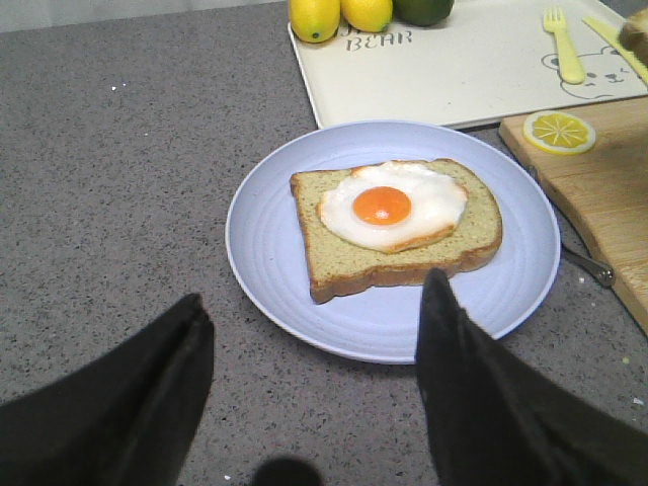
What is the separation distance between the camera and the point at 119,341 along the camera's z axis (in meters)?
0.32

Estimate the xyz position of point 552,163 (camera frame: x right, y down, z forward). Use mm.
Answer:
(181, -45, 397)

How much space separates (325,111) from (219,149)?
0.11 m

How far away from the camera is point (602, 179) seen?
38.1 centimetres

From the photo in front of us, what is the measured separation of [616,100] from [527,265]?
231 mm

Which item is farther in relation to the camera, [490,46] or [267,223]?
[490,46]

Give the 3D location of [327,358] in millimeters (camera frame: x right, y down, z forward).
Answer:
(2, 85, 306)

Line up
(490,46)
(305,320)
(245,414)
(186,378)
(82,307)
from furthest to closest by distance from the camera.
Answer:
(490,46) > (82,307) > (305,320) > (245,414) > (186,378)

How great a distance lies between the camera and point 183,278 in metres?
0.35

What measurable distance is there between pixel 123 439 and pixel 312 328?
239mm

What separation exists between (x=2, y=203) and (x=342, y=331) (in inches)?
12.37

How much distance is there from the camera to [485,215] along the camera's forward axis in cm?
35.1

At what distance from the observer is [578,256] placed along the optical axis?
0.34 metres

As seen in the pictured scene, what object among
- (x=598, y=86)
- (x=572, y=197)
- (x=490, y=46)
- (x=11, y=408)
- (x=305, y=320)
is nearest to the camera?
(x=11, y=408)

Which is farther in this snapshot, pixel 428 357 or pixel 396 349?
pixel 396 349

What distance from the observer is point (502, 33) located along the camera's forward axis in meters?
0.58

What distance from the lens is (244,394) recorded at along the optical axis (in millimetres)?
292

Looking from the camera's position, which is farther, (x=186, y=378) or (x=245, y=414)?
(x=245, y=414)

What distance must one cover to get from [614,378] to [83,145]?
466mm

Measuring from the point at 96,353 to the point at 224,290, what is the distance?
3.44 inches

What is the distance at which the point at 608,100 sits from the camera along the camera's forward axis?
45.8 cm

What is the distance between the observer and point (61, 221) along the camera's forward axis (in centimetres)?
40.2

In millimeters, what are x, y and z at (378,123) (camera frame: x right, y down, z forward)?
(45, -83, 423)
